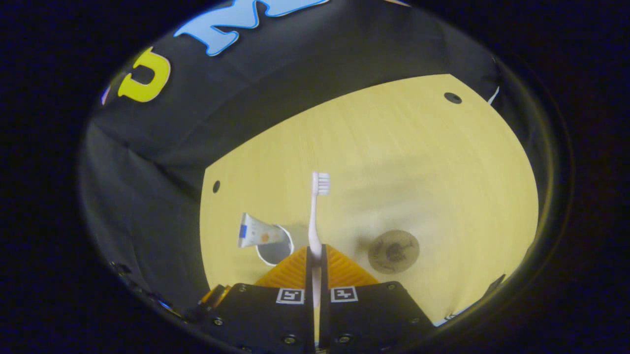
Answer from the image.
Operator: How far does the spot at (410, 212) lie from the point of view of this shot?
A. 43.8 centimeters B. 25.3 centimeters
Robot: B
Operator: What's the depth to the spot at (403, 299)?
A. 5.4 centimeters B. 3.8 centimeters
Robot: A
Operator: Would you say the spot at (358, 186) lies more than 73 centimeters from where the camera is?
A. No B. Yes
Robot: A
Operator: Need depth of the spot at (255, 140) from the camera.
A. 129.5 centimeters B. 59.2 centimeters
Robot: B
Operator: For this image, determine the depth of the spot at (255, 134).
A. 167.1 centimeters B. 274.8 centimeters C. 61.8 centimeters D. 101.6 centimeters
Robot: C
Operator: In terms of depth, which comes first from the camera: the spot at (335, 258) or the spot at (244, 157)?
A. the spot at (335, 258) B. the spot at (244, 157)
Robot: A
